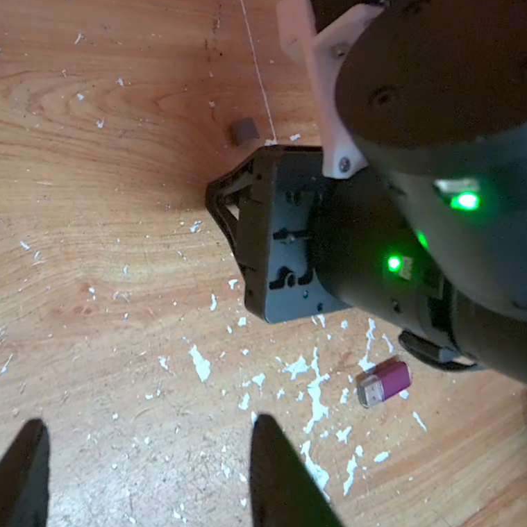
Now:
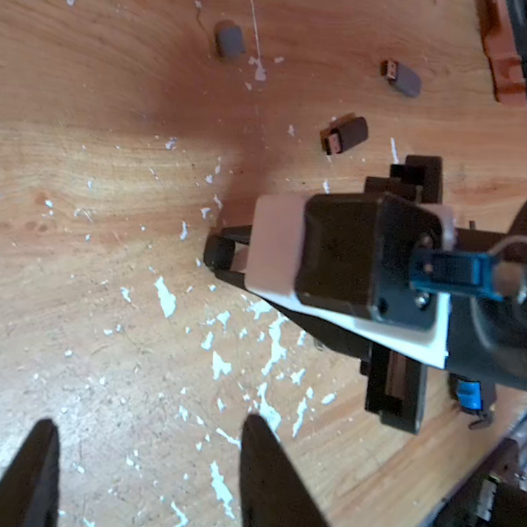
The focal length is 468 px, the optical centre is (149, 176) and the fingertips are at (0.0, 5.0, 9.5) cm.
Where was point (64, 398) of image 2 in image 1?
[113, 455]
